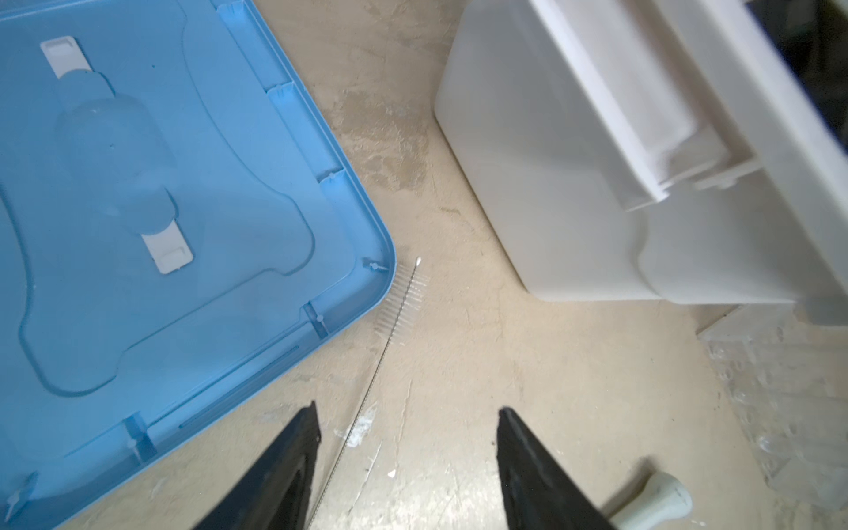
### If the gripper's lateral error is its position minus the blue lid located at (195, 244)'s, with rightward positive in the camera view, is that error negative or positive?
positive

### If you pull the blue lid located at (195, 244) toward the centre of the photo, on which side of it are you, left or right?
right

